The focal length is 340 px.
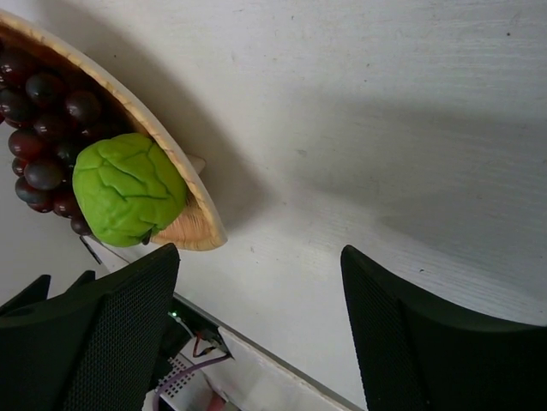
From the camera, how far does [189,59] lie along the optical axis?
17.4 cm

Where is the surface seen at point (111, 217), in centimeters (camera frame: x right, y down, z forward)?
(-9.3, 0.7, 19.3)

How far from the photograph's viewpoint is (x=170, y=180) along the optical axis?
0.675 feet

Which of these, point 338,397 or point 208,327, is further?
point 208,327

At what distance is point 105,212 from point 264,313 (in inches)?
8.04

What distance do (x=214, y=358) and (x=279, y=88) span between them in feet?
1.670

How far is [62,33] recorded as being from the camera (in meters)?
0.236

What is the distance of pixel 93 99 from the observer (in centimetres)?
20.8

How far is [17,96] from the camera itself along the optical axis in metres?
0.196

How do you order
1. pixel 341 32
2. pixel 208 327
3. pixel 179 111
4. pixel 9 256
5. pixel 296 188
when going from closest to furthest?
pixel 341 32
pixel 296 188
pixel 179 111
pixel 208 327
pixel 9 256

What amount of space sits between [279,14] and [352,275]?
102 millimetres

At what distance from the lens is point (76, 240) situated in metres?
0.707

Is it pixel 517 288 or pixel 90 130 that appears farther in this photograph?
pixel 90 130

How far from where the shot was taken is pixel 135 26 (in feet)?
0.598

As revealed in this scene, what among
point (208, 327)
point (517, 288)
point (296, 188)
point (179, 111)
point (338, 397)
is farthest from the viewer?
point (208, 327)

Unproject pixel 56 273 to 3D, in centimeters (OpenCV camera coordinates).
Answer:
(-45.4, 14.1, 69.2)

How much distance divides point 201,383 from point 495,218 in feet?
3.205

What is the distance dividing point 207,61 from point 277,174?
68 mm

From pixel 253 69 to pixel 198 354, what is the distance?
54.0 cm

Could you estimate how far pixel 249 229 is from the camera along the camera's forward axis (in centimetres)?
24.8

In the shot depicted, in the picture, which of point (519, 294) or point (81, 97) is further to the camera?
point (81, 97)

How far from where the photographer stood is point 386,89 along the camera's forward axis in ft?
0.395

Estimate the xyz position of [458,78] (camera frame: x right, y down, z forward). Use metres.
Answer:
(0.058, -0.040, 0.104)
